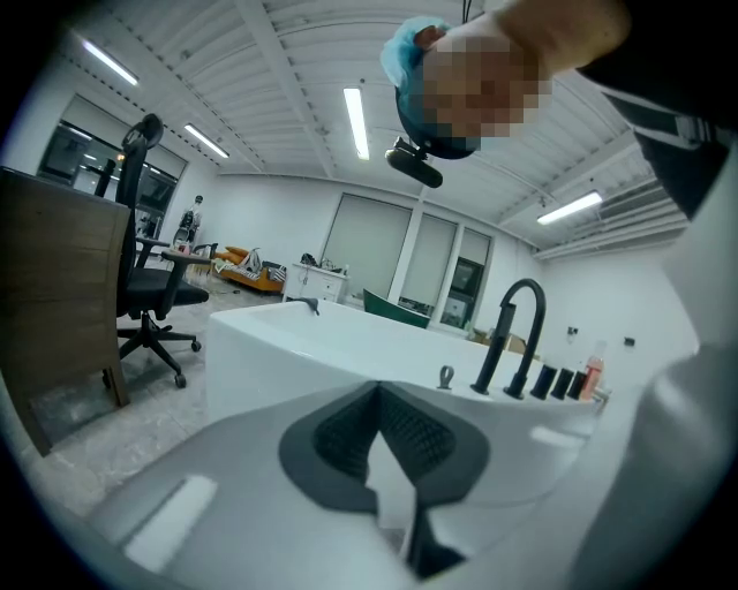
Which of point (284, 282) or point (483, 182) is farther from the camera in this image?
point (284, 282)

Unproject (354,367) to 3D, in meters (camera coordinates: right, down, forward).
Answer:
(-0.031, 0.122, 0.274)

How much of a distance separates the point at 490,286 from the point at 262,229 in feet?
16.19

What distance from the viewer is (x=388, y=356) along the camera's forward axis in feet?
2.83

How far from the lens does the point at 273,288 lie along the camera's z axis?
116.35 inches

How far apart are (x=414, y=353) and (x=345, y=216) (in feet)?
10.38

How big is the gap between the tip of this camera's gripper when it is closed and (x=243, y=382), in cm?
31.8

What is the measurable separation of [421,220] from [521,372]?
3.44 meters

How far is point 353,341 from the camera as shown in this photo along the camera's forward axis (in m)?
0.86

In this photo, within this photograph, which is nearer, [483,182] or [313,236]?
[483,182]

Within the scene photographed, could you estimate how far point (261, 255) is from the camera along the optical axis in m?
3.31

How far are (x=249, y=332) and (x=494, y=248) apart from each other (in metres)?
3.97

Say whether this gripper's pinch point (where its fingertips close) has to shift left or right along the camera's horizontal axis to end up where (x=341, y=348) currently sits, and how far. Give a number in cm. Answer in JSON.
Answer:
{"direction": "left", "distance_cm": 16.7}

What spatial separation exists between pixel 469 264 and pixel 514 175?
1834 millimetres

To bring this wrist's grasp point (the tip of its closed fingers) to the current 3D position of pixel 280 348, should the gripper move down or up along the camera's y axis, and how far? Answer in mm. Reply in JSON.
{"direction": "down", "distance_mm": 37}

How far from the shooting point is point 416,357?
866 millimetres

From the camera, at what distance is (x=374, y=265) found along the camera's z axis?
129.85 inches

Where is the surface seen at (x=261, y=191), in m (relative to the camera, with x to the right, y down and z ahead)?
(-2.607, -2.389, 3.280)

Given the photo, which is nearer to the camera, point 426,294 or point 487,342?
point 487,342

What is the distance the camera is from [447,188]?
2.65 metres

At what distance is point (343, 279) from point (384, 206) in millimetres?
1763

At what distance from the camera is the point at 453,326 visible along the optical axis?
3.27 metres

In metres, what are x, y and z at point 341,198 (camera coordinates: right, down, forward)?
(-0.641, -1.967, 3.272)

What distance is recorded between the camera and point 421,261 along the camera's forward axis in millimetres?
3262

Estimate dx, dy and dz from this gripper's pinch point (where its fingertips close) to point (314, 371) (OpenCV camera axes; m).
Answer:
(-0.103, 0.073, 0.149)
